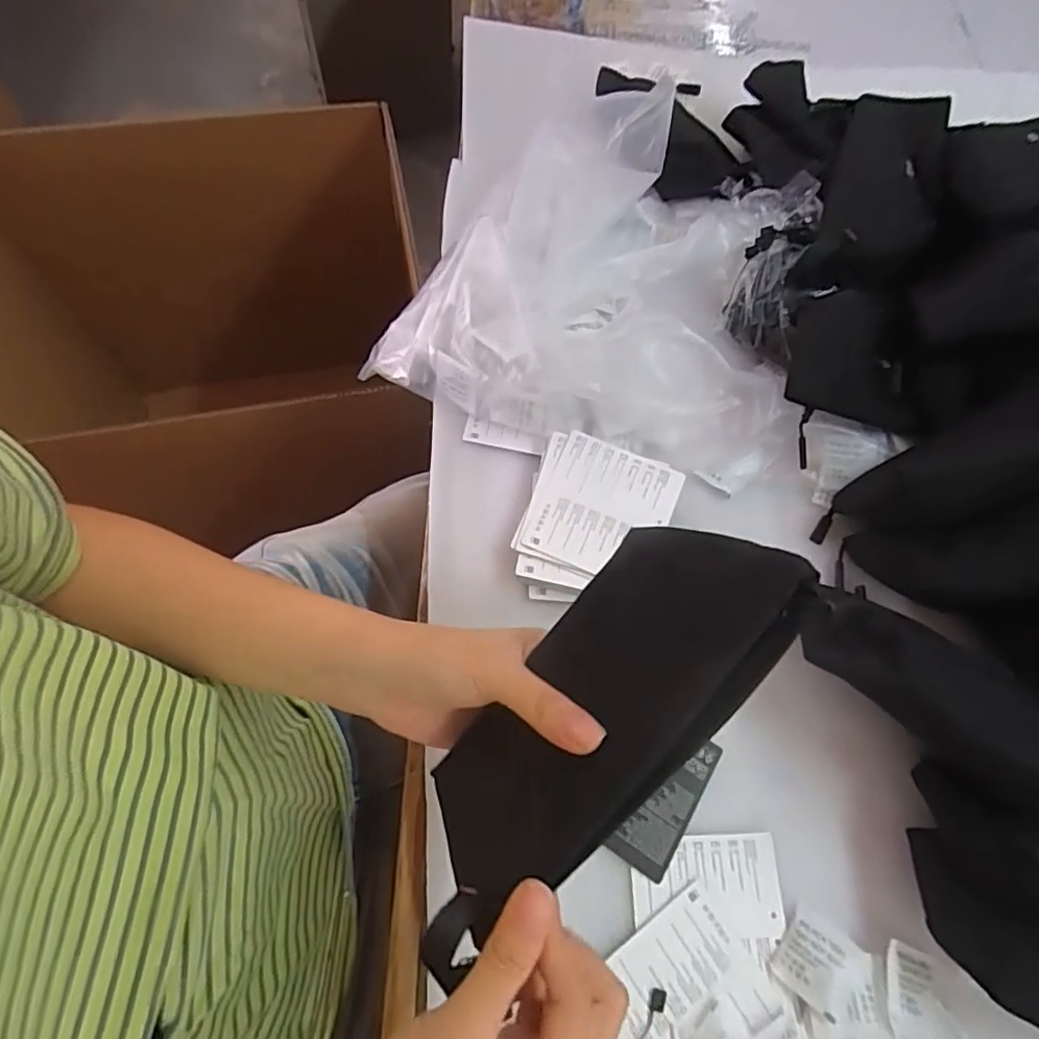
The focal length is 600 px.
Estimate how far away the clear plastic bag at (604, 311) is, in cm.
48.4
